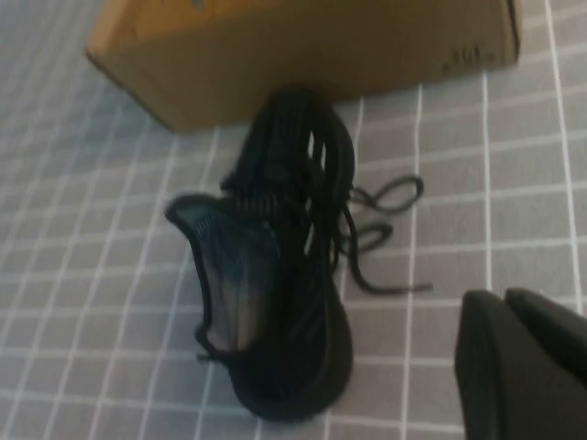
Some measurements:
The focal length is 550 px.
[request] Between the spot at (303, 323) and the spot at (107, 202), what's the distance?
A) 0.643 m
B) 0.293 m
[reply] B
[request] What's the camera's distance to the spot at (303, 323)?
A) 0.345 m
B) 3.243 m
C) 0.728 m
D) 1.536 m
[reply] A
[request] distance from camera to the spot at (107, 202)?
A) 1.077 m
B) 0.552 m
[reply] B
[request] Checking: how far is the spot at (417, 58) from the spot at (26, 145)?
A) 1.073 m
B) 0.500 m
[reply] B
[request] Say the depth of the spot at (417, 58).
A) 0.404 m
B) 0.683 m
[reply] A
